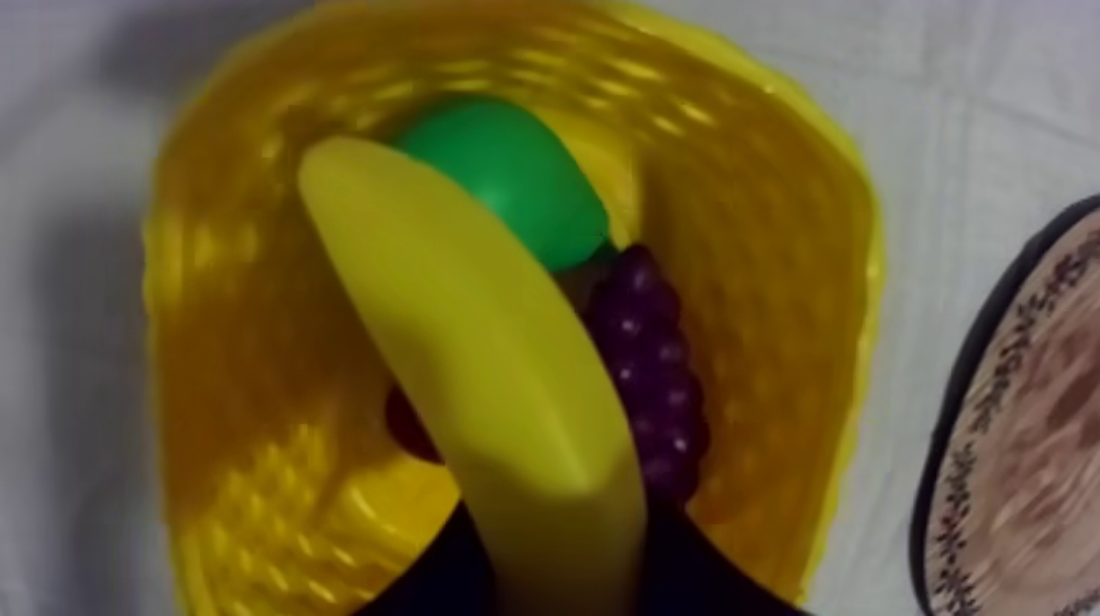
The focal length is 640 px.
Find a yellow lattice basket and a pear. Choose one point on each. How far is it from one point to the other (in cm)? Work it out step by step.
Yellow lattice basket: at (776, 313), depth ≈ 19.0 cm
Pear: at (498, 172), depth ≈ 19.2 cm
Difference in the image plane ≈ 9.7 cm
Depth difference = 19.2 − 19.0 = 0.2 cm
Total distance = √(difference in the image plane² + depth difference²) = √(9.7² + 0.2²) = 9.7 cm
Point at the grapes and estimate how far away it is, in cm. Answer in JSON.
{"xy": [655, 367], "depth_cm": 19.8}
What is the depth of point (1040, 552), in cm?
30.5
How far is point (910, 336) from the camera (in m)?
0.283
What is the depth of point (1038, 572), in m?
0.308
